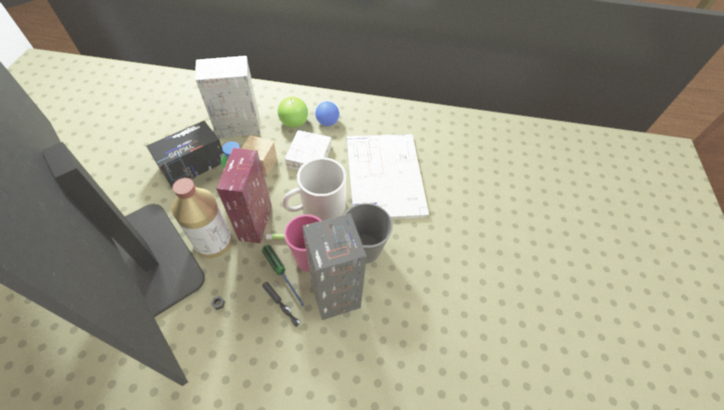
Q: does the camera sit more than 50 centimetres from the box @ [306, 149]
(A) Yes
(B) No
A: A
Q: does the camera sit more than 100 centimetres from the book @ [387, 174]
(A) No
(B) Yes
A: A
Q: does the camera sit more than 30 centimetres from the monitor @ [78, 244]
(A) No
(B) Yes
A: B
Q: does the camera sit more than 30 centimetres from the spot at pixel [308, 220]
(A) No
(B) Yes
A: B
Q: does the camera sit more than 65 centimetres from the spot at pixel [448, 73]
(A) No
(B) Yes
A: B
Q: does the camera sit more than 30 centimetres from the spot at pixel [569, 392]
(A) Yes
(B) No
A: A
